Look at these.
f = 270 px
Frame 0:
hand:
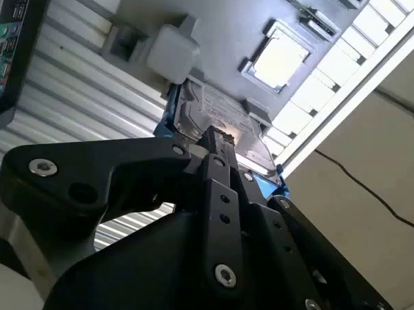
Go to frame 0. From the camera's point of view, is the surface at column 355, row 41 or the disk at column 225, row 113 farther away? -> surface at column 355, row 41
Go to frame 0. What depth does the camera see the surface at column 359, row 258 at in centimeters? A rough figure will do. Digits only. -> 175
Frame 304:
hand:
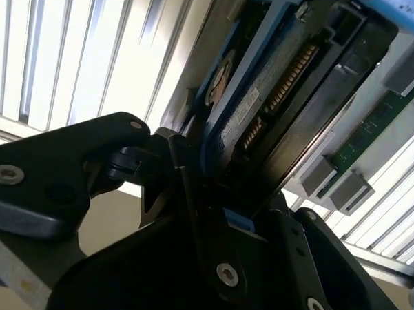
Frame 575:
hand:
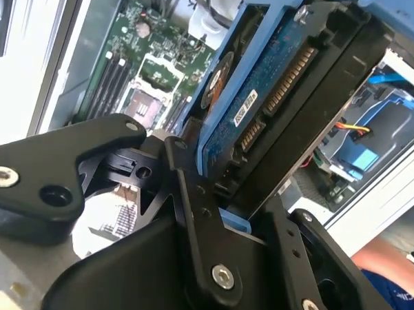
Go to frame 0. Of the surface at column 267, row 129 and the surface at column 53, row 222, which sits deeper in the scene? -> surface at column 267, row 129
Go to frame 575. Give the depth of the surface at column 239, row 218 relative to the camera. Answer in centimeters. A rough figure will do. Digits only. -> 11
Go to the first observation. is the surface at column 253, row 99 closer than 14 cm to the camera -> no
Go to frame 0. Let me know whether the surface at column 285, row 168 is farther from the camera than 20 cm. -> yes
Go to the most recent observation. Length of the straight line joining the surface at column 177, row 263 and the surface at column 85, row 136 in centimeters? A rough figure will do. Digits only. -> 5
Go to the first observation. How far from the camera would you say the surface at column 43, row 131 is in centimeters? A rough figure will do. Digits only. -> 36
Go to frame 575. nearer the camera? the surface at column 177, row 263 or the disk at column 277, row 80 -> surface at column 177, row 263
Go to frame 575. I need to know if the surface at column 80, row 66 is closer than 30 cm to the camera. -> no
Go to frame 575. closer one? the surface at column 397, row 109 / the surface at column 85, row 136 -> surface at column 85, row 136
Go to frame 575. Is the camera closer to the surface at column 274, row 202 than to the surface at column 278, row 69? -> no
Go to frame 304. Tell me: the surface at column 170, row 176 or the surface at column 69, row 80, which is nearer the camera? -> surface at column 170, row 176
